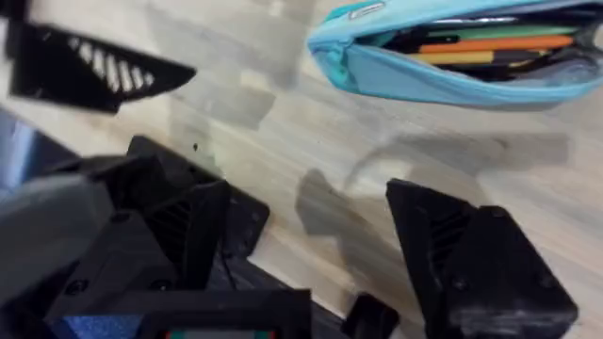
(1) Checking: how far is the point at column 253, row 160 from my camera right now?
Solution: Roughly 39.7 cm.
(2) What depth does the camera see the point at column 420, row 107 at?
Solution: The depth is 33.9 cm.
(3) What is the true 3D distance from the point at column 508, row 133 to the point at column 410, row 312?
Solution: About 20.2 cm, straight-line.
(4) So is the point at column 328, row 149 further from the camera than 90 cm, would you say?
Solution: no
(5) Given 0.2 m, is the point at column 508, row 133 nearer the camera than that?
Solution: no
